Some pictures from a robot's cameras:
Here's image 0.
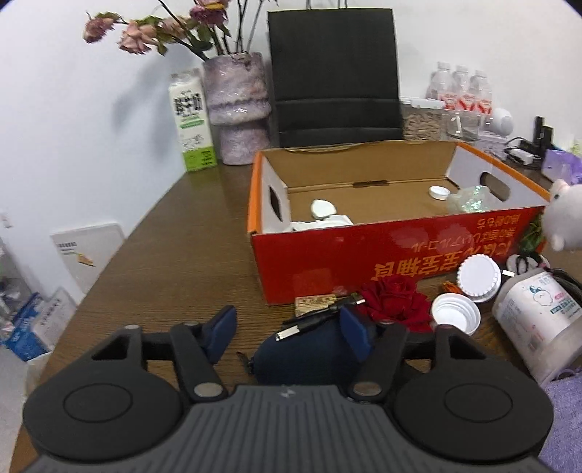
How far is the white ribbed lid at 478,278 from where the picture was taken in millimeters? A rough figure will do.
Maybe 183 mm.

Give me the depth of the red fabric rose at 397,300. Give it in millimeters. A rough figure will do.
172 mm from the camera.

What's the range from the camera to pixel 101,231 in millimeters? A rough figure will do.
Pixel 101,231 sits about 799 mm away.

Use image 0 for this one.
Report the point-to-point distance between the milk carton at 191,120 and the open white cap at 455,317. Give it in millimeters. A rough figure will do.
My estimate is 583 mm.

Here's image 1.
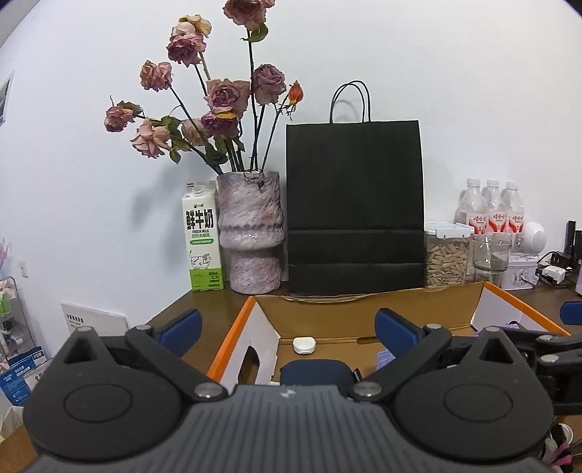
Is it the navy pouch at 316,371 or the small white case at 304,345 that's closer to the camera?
The navy pouch is closer to the camera.

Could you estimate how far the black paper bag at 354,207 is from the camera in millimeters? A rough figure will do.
It's roughly 478 mm from the lens.

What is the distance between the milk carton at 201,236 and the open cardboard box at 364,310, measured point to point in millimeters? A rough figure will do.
About 367 mm, straight-line.

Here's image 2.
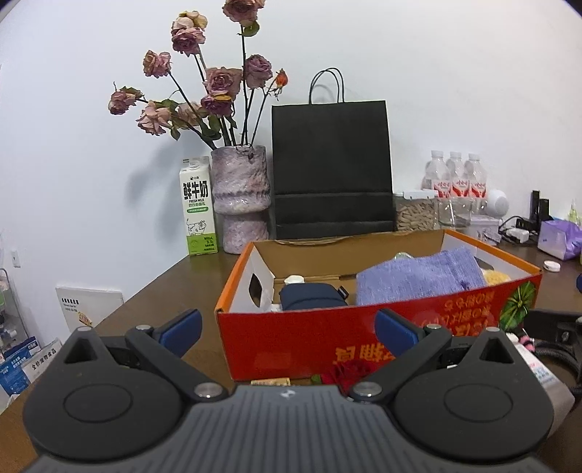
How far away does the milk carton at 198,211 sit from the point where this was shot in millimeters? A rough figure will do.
Its depth is about 613 mm.

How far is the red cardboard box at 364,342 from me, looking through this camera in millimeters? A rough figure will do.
Looks like 199 mm.

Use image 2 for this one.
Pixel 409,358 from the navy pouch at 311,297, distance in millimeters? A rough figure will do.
My estimate is 211 mm.

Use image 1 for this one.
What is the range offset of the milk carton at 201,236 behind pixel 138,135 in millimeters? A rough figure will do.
160 mm farther.

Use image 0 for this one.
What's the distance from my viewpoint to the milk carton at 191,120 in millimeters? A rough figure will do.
It's 521 mm away.

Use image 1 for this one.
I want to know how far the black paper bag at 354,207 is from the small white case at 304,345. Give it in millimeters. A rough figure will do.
Somewhere around 267 mm.

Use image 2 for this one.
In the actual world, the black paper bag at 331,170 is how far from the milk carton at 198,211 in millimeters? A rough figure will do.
It comes to 317 mm.

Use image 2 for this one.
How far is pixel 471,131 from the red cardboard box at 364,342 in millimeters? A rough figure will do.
Roughly 722 mm.

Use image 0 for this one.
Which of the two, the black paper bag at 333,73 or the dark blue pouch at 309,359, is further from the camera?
Probably the black paper bag.

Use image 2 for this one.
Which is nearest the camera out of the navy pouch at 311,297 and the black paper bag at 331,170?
The closer one is the navy pouch.

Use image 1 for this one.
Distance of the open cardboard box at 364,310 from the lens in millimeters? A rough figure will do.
Roughly 332 mm.

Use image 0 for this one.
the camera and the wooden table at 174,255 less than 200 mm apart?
No.

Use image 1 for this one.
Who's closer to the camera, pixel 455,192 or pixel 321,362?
Going with pixel 321,362.

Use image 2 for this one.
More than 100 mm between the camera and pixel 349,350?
Yes.

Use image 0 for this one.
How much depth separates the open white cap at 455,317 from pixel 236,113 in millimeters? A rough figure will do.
322 mm behind.

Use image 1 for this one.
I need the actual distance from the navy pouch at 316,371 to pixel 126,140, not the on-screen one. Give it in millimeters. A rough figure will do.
The distance is about 778 mm.

